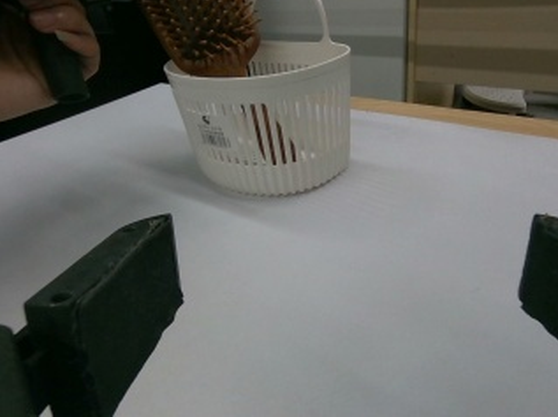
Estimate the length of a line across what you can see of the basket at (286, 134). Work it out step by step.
Physical size ≈ 14.3 cm
Edge pixels: (193, 148), (349, 74)
Size in pixels = sqrt((349 - 193)^2 + (148 - 74)^2) = 173 px
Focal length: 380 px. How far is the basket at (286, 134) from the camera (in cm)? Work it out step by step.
Distance from the camera = focal length * physical size / size in pixels = 380 * 14.3 / 173 = 31.4 cm
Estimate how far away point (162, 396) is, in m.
0.182
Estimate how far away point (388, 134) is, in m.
0.402
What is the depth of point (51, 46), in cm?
28.0
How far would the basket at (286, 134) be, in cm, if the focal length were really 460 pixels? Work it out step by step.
Distance from the camera = focal length * physical size / size in pixels = 460 * 14.3 / 173 = 38.0 cm
